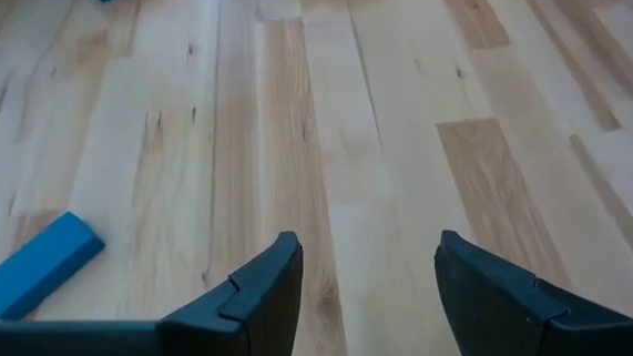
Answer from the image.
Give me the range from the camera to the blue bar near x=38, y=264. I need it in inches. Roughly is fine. 8 in
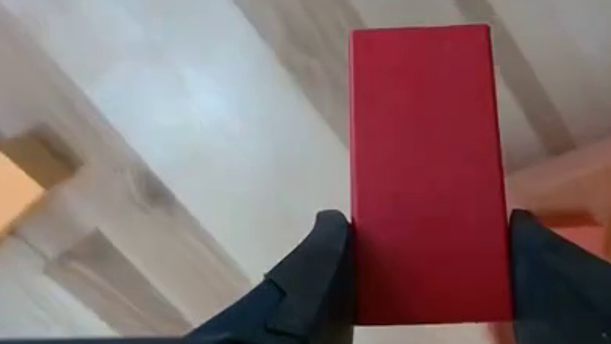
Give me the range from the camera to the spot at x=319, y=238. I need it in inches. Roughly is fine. 4 in
